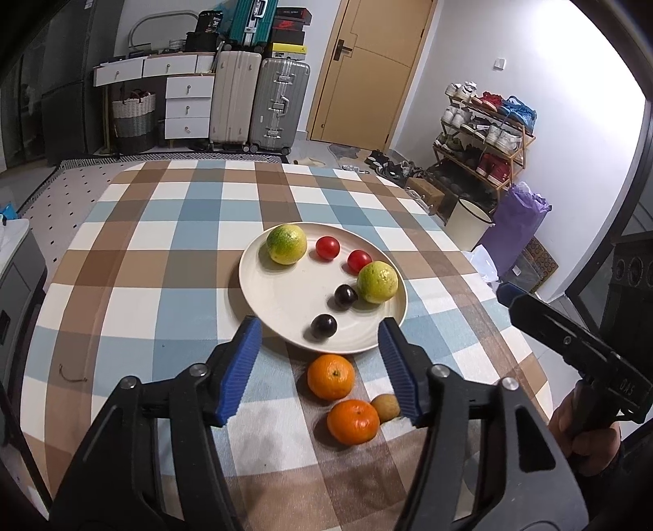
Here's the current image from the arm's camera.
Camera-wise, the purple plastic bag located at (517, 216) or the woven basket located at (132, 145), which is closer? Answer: purple plastic bag
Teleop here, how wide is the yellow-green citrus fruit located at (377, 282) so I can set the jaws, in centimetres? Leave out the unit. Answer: 4.7
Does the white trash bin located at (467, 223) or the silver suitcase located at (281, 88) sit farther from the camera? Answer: silver suitcase
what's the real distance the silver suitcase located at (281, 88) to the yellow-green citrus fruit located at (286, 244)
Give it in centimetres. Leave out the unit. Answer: 163.4
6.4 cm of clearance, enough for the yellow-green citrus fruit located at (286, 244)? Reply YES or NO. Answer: YES
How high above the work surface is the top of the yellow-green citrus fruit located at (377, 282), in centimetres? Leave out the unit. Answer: 5.1
